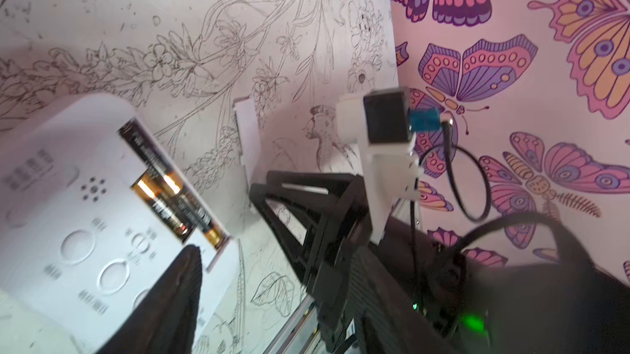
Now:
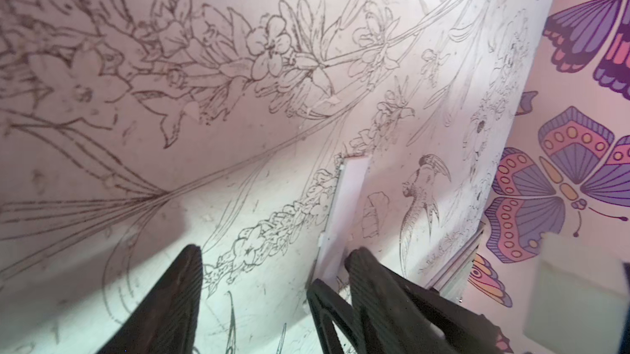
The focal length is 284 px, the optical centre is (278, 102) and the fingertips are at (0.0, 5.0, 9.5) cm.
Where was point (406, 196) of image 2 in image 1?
[311, 138]
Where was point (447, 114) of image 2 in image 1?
[321, 75]
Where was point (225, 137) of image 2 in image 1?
[148, 116]
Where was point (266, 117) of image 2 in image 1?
[171, 100]
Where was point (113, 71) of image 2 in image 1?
[76, 91]
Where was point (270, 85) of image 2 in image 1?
[167, 81]
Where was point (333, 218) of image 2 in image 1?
[244, 154]
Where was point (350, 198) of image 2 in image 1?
[251, 137]
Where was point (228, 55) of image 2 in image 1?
[135, 71]
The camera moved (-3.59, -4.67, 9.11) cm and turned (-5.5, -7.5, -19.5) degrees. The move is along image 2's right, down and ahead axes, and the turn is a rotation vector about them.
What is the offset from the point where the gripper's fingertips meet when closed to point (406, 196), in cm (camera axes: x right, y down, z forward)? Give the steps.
In image 1: (311, 138)
Lens distortion: small
Corrected for the turn = (311, 138) rotated by (5.5, 7.5, 19.5) degrees = (339, 127)
Disparity in y = 127 − 196 = -69 px
Pixels from centre = 127 − 102 = 25 px
Depth = (focal length × move down − pixels from centre × move ahead) / disparity = (284 × (-4.67) − 25 × 9.11) / (-69) = (-1326.28 − 227.75) / (-69) = -1554.03 / (-69) = 22.5 cm
Right of the camera ≈ 10.3 cm
Down from the camera ≈ 7.0 cm
From the fingertips = (right, down, depth) − fingertips = (10.3, 7.0, 22.5) − (0.0, 5.0, 9.5) = (10.3, 2.0, 13.0) cm
Between the fingers? no
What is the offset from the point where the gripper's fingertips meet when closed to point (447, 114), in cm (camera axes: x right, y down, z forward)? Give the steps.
In image 1: (321, 75)
Lens distortion: small
Corrected for the turn = (321, 75) rotated by (5.5, 7.5, 19.5) degrees = (372, 70)
Disparity in x = 372 − 447 = -75 px
Pixels from centre = 372 − 278 = 94 px
Depth = (focal length × move right − pixels from centre × move ahead) / disparity = (284 × (-3.59) − 94 × 9.11) / (-75) = (-1019.56 − 856.34) / (-75) = -1875.9 / (-75) = 25.0 cm
Right of the camera = (x − centre x) × depth / focal length = (447 − 278) × 25.0 / 284 = 14.9 cm
Down from the camera = (y − centre y) × depth / focal length = (114 − 102) × 25.0 / 284 = 1.1 cm
From the fingertips = (right, down, depth) − fingertips = (14.9, 1.1, 25.0) − (0.0, 5.0, 9.5) = (14.9, -3.9, 15.5) cm
Between the fingers? no
